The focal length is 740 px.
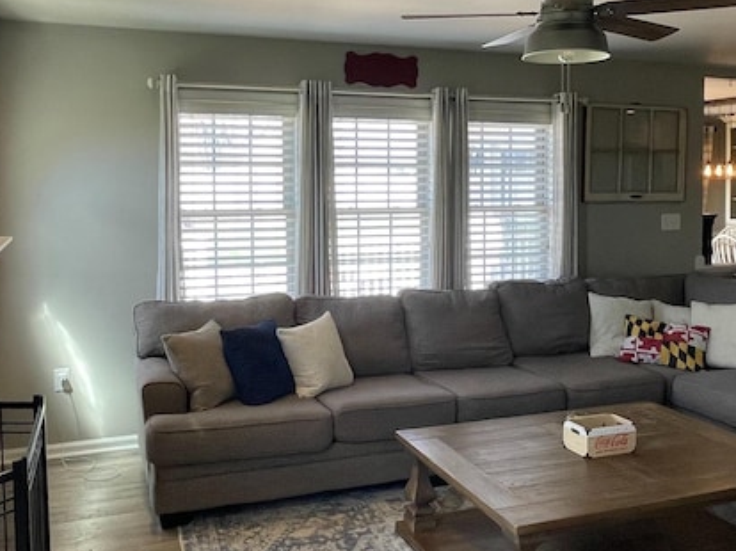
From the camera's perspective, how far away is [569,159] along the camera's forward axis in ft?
16.6

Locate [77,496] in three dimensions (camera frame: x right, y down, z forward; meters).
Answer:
(-1.42, 1.08, 3.73)

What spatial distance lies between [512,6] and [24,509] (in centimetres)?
300

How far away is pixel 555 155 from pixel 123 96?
2.86m

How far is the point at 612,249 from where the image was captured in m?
5.42

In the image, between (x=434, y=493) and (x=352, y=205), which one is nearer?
(x=434, y=493)

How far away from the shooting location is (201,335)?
12.0 feet

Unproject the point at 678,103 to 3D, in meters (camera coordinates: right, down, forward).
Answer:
(2.32, -1.28, 5.47)

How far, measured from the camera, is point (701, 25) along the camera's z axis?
13.3 ft

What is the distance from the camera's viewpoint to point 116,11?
3.72 meters

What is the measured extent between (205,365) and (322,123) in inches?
66.1

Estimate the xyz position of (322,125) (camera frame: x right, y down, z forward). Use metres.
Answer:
(-0.27, -0.91, 4.44)

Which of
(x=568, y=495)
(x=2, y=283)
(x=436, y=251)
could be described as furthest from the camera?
(x=436, y=251)

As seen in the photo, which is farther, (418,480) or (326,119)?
(326,119)

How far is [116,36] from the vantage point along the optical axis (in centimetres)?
410

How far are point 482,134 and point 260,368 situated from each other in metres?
2.31

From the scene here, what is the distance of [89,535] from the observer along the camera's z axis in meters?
3.32

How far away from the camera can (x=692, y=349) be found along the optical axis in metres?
4.32

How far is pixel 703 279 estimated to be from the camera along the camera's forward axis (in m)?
4.98

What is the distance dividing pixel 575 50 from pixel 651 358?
7.36 ft

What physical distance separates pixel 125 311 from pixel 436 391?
1853 mm

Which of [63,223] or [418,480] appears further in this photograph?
[63,223]

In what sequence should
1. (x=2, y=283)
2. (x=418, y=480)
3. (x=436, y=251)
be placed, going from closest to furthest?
(x=418, y=480), (x=2, y=283), (x=436, y=251)
